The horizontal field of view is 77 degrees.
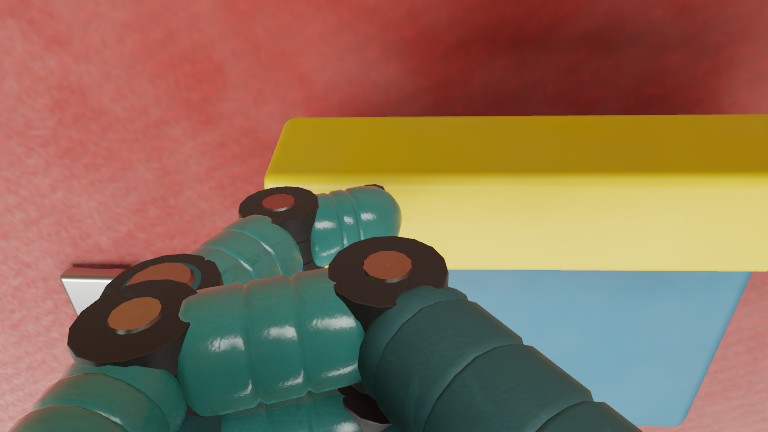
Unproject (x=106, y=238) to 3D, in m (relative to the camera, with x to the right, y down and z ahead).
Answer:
(-0.172, 0.014, 0.298)

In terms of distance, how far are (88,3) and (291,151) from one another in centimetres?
15.9

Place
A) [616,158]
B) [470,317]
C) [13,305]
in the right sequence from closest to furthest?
[470,317]
[616,158]
[13,305]

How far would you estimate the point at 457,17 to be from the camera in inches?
8.91

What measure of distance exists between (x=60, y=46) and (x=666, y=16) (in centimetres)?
29.4

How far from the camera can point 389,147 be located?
0.15 m

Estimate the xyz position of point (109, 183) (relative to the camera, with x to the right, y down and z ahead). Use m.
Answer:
(-0.159, -0.019, 0.278)

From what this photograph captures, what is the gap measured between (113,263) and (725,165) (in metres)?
0.32

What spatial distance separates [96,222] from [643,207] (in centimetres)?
29.4

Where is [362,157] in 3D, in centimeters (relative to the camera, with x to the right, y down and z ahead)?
(-0.7, -1.8, 14.8)

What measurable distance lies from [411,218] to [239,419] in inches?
3.37

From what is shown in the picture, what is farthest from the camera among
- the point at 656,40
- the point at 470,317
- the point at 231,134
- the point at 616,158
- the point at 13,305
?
the point at 13,305

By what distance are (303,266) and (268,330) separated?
0.05 m

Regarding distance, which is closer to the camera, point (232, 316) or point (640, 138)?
point (232, 316)

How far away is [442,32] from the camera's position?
230mm

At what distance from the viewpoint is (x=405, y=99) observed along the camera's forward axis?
24.7cm

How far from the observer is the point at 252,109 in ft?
0.83

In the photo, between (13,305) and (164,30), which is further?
(13,305)

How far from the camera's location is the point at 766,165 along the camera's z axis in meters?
0.14

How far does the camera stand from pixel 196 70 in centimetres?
24.3

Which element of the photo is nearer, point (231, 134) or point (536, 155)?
point (536, 155)

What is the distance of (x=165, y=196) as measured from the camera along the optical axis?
28.1 cm

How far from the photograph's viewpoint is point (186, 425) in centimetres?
6.3
